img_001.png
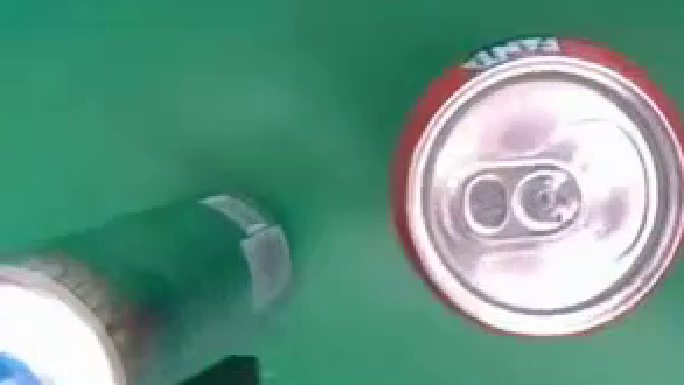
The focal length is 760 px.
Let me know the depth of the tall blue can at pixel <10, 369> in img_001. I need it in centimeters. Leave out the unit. 15.8
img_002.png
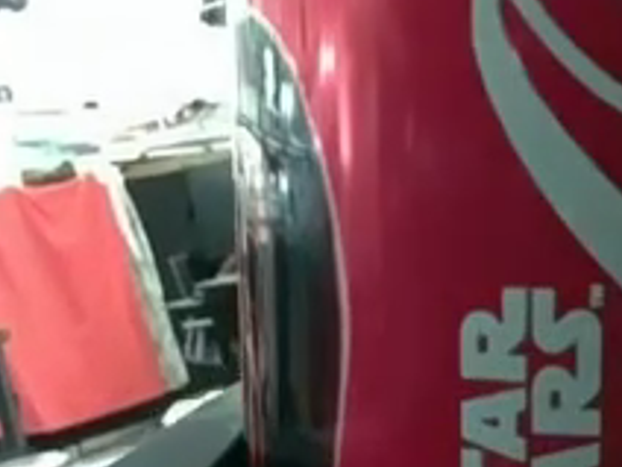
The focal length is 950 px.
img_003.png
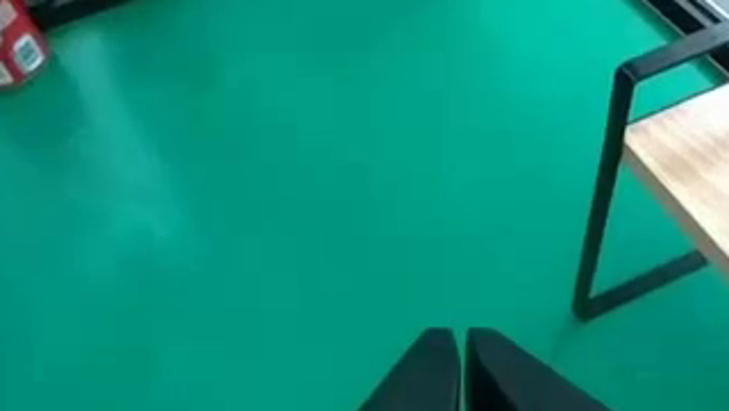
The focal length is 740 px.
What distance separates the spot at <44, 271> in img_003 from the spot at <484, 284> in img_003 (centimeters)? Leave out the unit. 27.7
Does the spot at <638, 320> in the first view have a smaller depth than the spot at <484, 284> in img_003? Yep
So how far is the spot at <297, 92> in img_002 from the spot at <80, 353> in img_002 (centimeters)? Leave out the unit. 522.1
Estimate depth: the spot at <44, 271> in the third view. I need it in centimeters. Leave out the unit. 47.7
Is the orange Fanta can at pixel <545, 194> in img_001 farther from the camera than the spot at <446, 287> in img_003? Nope
